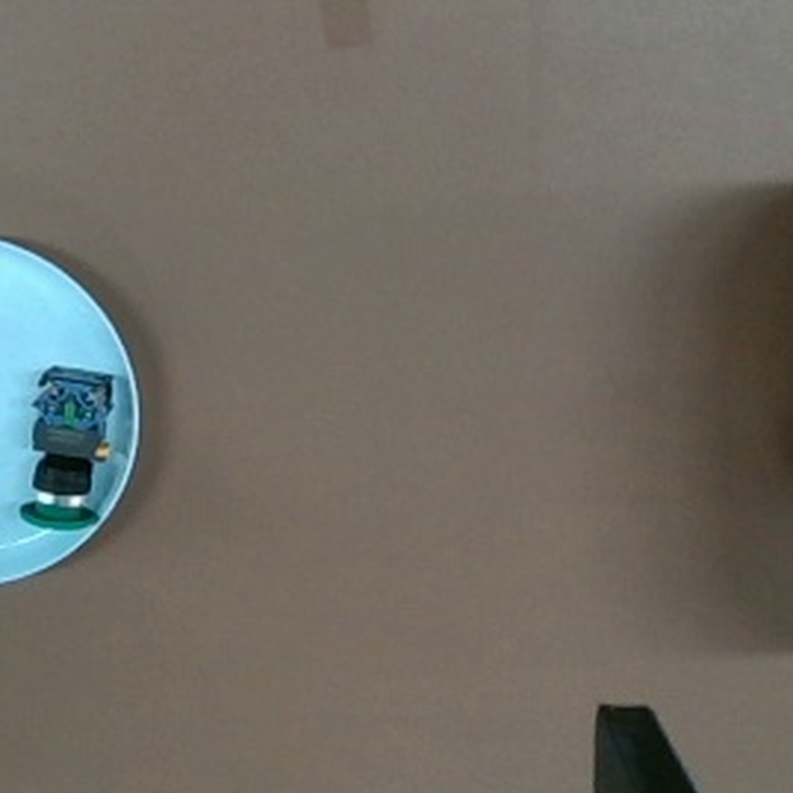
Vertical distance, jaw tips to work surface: 43cm
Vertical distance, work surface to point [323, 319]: 0cm
